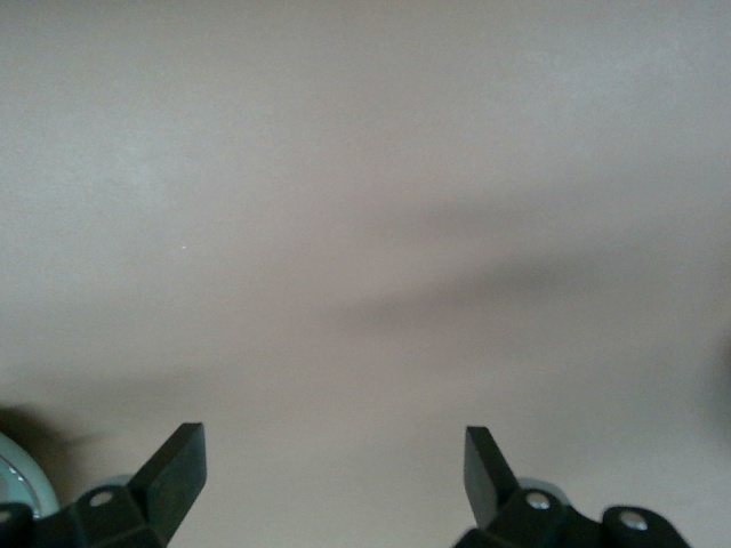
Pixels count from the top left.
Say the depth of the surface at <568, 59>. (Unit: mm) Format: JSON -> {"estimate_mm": 387}
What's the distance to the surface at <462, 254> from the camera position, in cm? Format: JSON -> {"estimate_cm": 41.8}
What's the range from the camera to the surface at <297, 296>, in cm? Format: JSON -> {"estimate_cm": 41.6}
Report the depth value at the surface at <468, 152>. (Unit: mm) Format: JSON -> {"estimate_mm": 398}
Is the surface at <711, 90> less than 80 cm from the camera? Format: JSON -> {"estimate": true}
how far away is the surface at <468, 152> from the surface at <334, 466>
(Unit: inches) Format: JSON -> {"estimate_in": 13.4}
